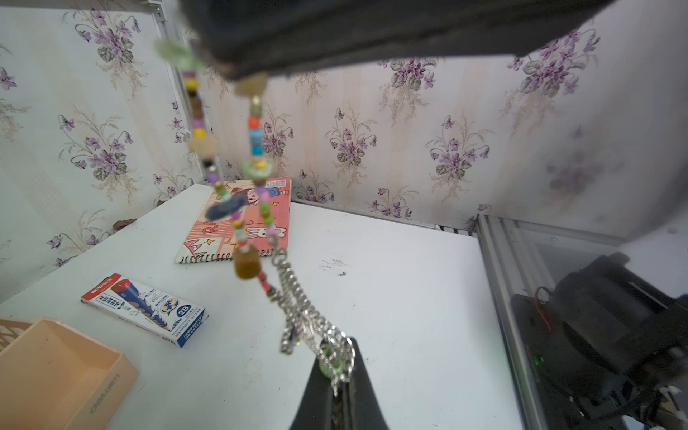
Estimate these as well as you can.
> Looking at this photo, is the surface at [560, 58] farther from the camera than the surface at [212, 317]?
yep
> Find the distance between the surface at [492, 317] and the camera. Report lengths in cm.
roughly 35.3 centimeters
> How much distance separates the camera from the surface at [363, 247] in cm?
roughly 46.1 centimeters
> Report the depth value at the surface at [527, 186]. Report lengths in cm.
roughly 50.6 centimeters
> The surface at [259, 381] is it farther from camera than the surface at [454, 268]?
nope
